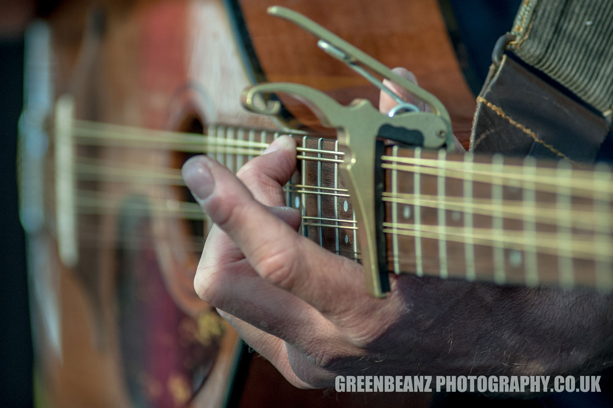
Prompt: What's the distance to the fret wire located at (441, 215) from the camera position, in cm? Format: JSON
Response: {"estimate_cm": 29.2}

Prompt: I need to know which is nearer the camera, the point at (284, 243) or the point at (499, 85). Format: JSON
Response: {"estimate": "point at (284, 243)"}

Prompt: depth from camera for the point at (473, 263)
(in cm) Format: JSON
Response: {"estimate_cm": 28.8}

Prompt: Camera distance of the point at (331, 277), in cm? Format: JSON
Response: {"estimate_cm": 31.0}

